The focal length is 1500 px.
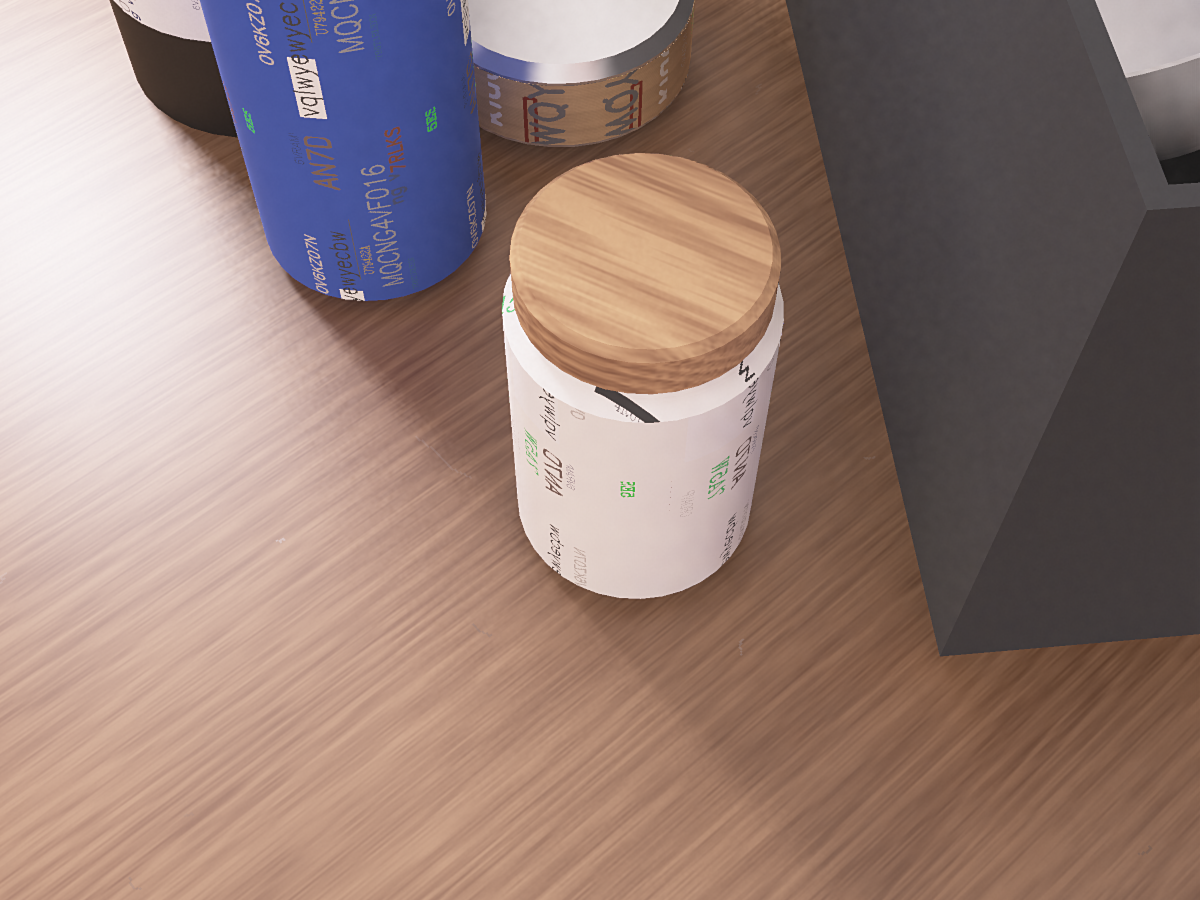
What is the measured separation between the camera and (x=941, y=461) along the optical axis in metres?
0.368

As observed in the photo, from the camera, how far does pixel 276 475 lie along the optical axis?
0.412m

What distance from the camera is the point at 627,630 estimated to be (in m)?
0.387

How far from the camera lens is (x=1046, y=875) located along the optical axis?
353 millimetres

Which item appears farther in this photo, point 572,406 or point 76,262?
point 76,262

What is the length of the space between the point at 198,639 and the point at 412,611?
0.055m

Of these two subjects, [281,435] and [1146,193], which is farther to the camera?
[281,435]

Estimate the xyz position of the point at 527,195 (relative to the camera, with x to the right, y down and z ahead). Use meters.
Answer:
(-0.023, -0.079, 0.467)

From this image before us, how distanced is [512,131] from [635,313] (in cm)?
18.2

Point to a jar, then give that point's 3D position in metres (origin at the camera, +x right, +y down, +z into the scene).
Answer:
(640, 369), at (0.008, -0.016, 0.304)

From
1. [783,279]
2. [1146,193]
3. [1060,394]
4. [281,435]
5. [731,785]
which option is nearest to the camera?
[1146,193]

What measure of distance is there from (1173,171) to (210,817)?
342 millimetres

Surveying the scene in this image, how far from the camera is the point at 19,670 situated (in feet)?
1.248

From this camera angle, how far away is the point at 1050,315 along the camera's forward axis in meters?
0.286

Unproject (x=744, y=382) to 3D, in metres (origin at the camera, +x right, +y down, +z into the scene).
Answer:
(0.031, -0.014, 0.321)

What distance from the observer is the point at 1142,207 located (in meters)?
0.242

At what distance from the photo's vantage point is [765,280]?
1.021ft

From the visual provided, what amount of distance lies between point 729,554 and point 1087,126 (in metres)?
0.161
